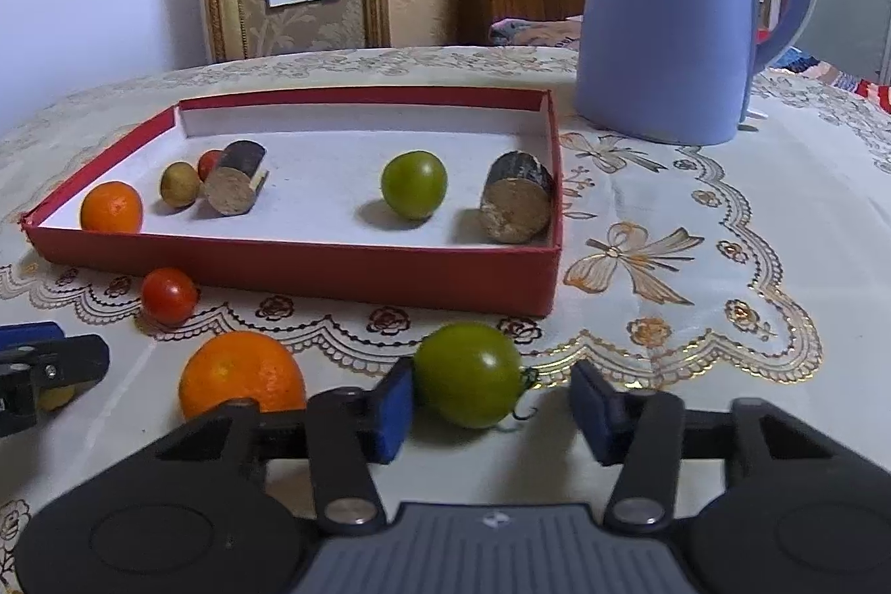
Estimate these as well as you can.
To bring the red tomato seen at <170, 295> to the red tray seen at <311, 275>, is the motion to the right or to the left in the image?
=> right
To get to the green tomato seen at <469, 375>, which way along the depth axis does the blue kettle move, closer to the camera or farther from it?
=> closer
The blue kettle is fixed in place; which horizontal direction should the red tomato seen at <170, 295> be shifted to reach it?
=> right
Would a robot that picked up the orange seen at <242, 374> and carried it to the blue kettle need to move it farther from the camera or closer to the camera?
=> farther
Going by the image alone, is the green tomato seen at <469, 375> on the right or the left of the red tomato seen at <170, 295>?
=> right
